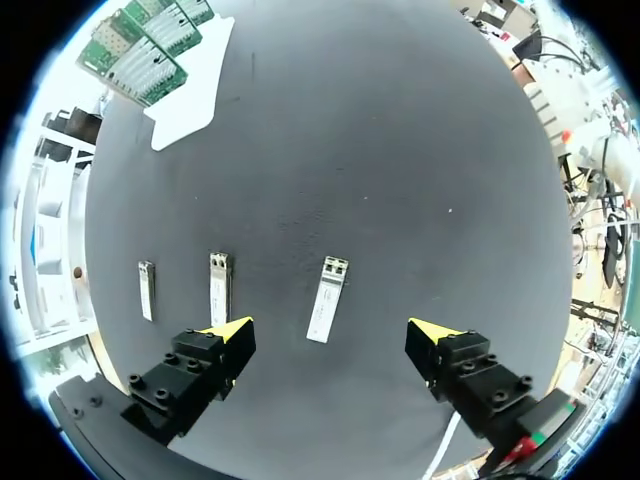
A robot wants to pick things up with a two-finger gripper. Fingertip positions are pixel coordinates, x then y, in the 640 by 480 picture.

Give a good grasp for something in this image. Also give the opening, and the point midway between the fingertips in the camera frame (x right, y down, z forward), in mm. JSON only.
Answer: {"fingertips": [[300, 293], [353, 307]], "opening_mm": 36, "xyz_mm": [-2, 36, 133]}

